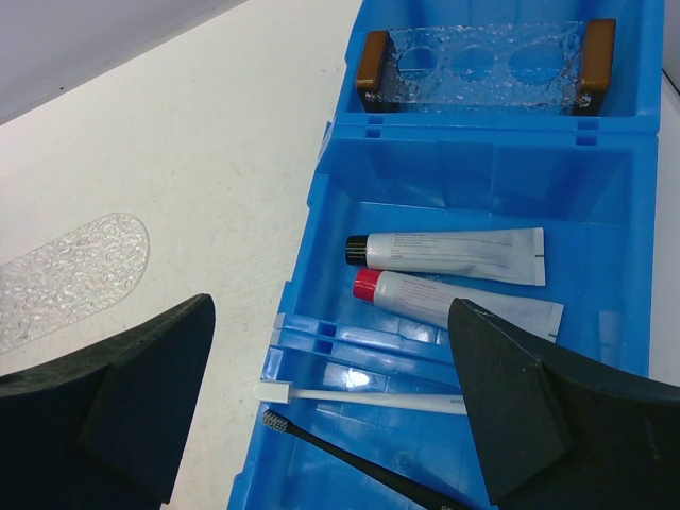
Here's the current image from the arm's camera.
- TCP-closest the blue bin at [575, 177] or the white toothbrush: white toothbrush
